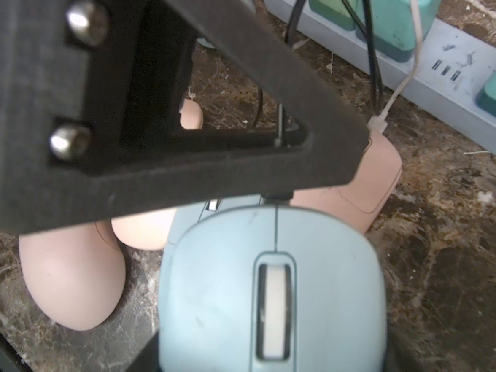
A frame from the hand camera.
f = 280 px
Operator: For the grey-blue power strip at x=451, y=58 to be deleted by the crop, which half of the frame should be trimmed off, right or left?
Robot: right
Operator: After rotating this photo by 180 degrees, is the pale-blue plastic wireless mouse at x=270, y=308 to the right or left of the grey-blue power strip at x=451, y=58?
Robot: right
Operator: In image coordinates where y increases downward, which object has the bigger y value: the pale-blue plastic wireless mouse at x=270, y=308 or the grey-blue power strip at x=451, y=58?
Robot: the pale-blue plastic wireless mouse
